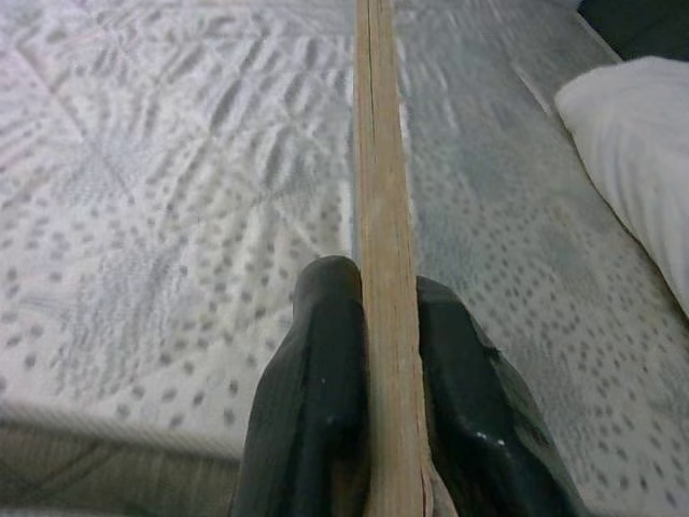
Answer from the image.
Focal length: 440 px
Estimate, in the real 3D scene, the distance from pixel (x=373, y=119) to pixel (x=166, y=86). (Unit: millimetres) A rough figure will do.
443 millimetres.
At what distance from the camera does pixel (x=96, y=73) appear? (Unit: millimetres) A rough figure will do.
443 millimetres.
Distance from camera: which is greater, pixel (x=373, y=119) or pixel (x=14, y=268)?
Pixel (x=14, y=268).
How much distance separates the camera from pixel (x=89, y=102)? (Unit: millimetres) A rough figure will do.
410 millimetres.
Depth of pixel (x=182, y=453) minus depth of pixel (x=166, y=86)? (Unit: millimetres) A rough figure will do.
-221 millimetres.
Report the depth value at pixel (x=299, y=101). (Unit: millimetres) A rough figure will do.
511 millimetres.
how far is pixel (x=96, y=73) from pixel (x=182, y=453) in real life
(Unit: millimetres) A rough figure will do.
396 millimetres.
